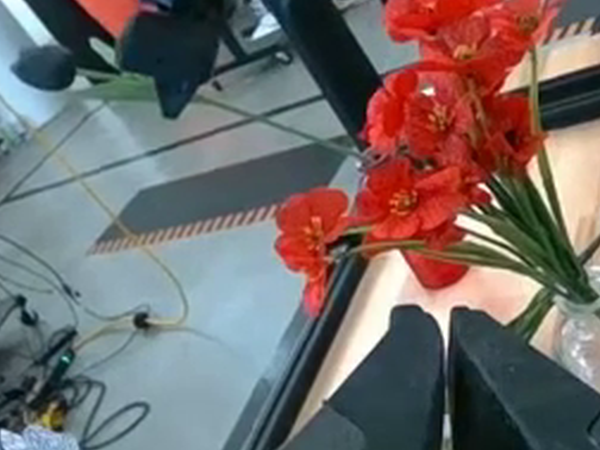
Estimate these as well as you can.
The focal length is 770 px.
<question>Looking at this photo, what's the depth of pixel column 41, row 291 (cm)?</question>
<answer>379.2</answer>
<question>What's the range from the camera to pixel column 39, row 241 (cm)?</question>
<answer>436.6</answer>
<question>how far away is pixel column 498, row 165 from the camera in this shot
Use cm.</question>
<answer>29.5</answer>
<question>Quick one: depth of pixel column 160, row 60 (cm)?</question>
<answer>49.6</answer>
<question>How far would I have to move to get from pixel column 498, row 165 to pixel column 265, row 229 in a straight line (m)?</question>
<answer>2.724</answer>
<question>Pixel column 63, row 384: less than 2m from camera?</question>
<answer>no</answer>
